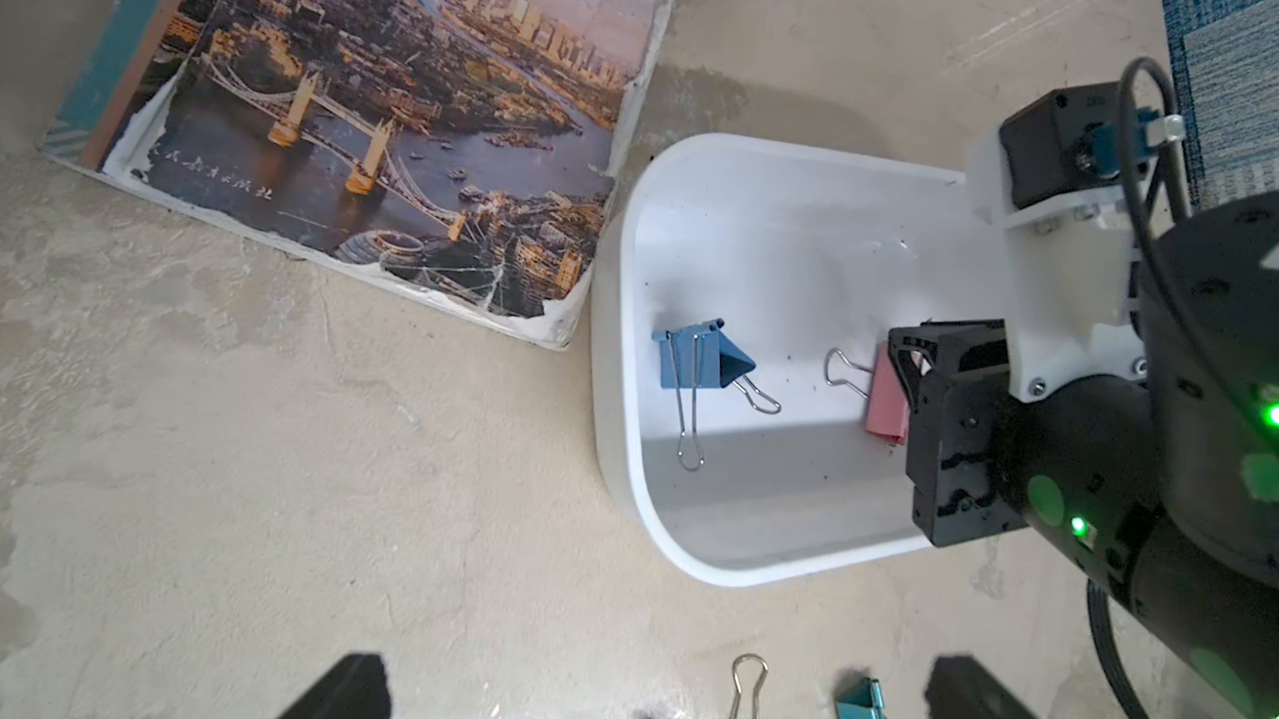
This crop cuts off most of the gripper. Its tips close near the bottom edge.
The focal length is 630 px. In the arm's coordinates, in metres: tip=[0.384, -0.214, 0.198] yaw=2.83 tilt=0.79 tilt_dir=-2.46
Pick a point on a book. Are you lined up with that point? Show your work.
Book: pixel (363, 77)
Where the gripper would land if it went straight down: (445, 537)
Error right in the picture: about -0.041 m
Error up in the picture: about 0.159 m
Picture right, in the arm's axes = (cos(yaw), sin(yaw)) = (cos(2.83), sin(2.83)) = (-0.952, 0.307)
Picture up, in the arm's axes = (-sin(yaw), cos(yaw)) = (-0.307, -0.952)
Move = error right * picture right + error up * picture up = -0.041 * (-0.952, 0.307) + 0.159 * (-0.307, -0.952) = (-0.010, -0.164) m
Goal = tip + move = (0.384, -0.214) + (-0.010, -0.164) = (0.374, -0.378) m
Length of the move = sqrt((-0.010)^2 + (-0.164)^2) = 0.164 m
Lined up (within 0.02 m)? 0.164 >= 0.02, so no
